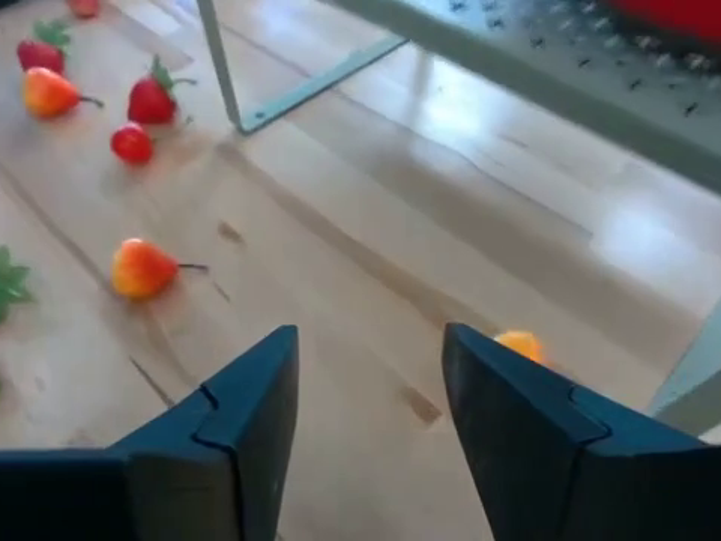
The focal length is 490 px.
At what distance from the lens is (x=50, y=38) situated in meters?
0.360

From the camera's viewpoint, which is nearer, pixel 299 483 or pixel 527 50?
pixel 527 50

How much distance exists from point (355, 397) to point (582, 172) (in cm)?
20.8

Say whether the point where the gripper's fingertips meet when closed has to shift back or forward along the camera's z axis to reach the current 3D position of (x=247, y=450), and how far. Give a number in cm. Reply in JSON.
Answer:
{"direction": "back", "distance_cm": 4.5}

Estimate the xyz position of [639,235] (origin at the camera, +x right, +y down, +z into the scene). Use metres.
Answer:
(0.160, -0.020, 0.288)

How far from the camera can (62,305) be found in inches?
9.86

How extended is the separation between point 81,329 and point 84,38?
0.968ft

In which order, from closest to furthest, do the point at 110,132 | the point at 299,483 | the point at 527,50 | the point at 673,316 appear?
1. the point at 527,50
2. the point at 299,483
3. the point at 673,316
4. the point at 110,132

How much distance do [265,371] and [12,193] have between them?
0.305 meters

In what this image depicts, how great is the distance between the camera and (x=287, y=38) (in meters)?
0.406

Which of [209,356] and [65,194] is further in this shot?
[65,194]

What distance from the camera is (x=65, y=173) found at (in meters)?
0.308

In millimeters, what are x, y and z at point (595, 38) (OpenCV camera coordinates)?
(75, -74, 158)

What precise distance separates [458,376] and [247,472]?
4.6cm

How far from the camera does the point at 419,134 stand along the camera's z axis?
336mm

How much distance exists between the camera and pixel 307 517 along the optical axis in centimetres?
19.7

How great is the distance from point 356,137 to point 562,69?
19.7 cm

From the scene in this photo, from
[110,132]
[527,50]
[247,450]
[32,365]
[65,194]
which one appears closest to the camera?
[247,450]

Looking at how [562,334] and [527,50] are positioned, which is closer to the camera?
[527,50]

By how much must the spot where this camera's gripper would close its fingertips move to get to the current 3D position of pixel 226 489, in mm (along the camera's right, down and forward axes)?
(-21, 8, -52)

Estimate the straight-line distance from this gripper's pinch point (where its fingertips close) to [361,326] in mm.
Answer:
139

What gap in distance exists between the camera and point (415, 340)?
0.803 feet

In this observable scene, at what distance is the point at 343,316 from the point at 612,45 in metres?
0.160

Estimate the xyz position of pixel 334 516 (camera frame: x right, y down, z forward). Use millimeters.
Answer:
(-11, 100, 198)

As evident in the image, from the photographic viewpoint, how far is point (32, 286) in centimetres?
25.7

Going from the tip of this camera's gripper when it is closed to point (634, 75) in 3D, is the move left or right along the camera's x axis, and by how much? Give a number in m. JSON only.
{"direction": "right", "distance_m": 0.076}

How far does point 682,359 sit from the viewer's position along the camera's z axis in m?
0.242
